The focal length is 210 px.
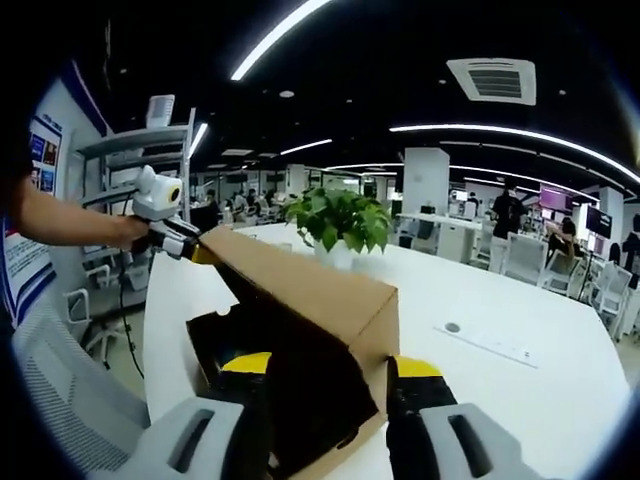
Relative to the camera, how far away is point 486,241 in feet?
7.545

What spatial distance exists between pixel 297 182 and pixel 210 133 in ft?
9.686

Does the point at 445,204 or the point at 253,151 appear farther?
the point at 253,151

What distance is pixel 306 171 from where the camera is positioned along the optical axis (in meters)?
5.919

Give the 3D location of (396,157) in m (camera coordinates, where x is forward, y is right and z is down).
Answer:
(5.392, 1.920, -2.842)

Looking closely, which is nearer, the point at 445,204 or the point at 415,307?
the point at 415,307

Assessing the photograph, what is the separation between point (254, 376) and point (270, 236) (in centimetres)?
130.2

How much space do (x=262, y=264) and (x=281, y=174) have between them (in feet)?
21.469

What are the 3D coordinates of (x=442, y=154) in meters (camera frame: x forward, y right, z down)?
(4.731, 3.101, -2.804)

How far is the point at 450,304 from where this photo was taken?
0.529 meters

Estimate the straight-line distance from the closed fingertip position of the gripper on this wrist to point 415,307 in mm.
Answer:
459

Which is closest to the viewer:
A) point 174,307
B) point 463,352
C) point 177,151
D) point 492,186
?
point 463,352

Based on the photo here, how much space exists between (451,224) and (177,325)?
322.4 cm

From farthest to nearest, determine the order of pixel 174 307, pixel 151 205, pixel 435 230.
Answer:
pixel 435 230 → pixel 174 307 → pixel 151 205

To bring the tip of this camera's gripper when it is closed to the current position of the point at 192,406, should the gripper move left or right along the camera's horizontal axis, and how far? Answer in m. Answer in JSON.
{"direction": "left", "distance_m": 0.062}

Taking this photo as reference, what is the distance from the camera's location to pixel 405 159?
518.1 cm

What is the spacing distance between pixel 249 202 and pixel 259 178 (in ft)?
2.642

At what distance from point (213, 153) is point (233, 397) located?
6.629m

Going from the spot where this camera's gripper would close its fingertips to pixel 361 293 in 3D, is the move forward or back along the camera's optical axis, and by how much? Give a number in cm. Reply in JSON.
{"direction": "back", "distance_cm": 2.3}

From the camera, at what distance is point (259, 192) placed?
6068mm

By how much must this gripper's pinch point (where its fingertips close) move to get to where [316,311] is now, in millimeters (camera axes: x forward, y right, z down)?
(-28, -18, -29)

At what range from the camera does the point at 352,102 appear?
2.879m

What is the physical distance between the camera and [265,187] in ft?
19.859

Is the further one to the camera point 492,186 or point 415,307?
point 492,186

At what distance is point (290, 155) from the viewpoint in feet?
19.066

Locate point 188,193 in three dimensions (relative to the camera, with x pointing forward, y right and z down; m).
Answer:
(1.643, -1.357, -0.606)

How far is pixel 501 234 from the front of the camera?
1.930 m
